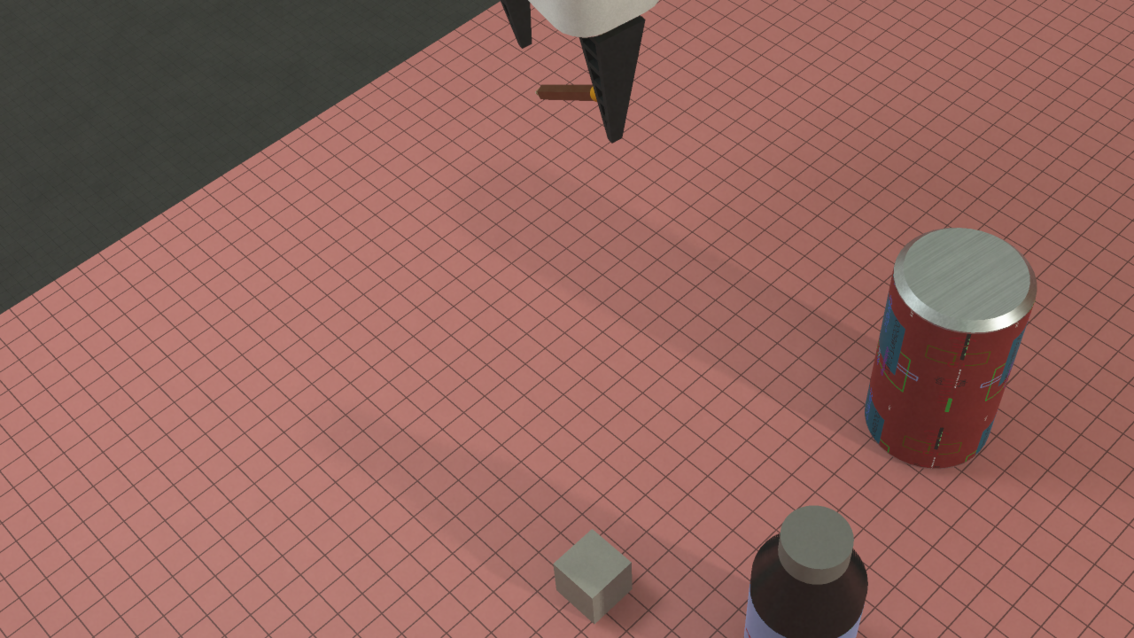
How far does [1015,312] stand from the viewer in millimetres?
603

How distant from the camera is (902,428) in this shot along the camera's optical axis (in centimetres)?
67.3

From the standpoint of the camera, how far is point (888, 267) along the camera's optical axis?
0.784m

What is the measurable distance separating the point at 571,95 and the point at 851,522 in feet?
0.853

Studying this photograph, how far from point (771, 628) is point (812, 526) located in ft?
0.178

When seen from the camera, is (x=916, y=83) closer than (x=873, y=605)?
No

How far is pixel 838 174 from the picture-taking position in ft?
2.742

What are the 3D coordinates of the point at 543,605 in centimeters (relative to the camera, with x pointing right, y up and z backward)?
(-1.2, -14.3, -65.5)

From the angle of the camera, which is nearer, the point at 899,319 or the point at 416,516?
the point at 899,319

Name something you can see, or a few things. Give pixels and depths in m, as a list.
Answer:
- can (947, 345): 0.611 m
- block (593, 576): 0.634 m

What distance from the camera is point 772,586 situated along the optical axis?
556mm

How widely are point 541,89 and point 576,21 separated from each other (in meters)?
0.145

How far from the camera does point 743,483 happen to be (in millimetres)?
694

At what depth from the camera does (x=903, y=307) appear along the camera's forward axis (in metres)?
0.618

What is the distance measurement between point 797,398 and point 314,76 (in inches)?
56.91

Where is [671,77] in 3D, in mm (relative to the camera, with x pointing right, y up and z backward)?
(72, 166, -904)

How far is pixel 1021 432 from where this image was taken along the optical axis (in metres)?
0.705

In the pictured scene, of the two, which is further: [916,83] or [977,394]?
[916,83]
